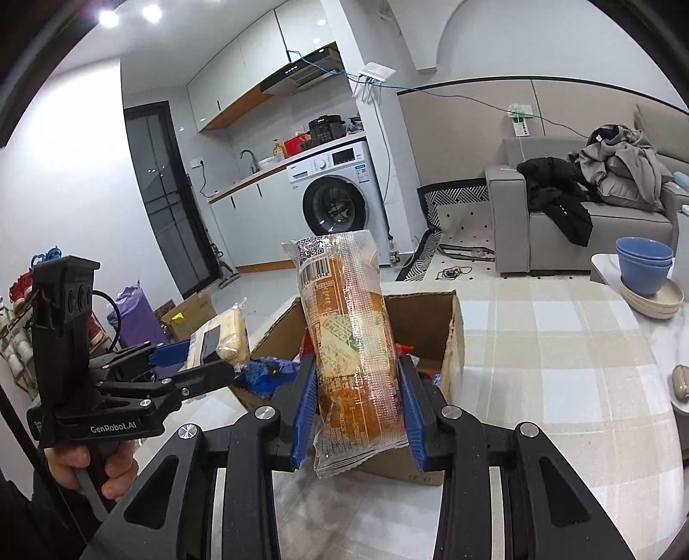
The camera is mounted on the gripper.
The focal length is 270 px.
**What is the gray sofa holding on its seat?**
Some dark and gray clothes are piled on the sofa.

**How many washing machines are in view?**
One washing machine

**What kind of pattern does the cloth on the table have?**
A beige and white checked pattern

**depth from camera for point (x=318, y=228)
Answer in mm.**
1962

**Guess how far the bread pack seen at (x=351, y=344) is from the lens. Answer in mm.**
114

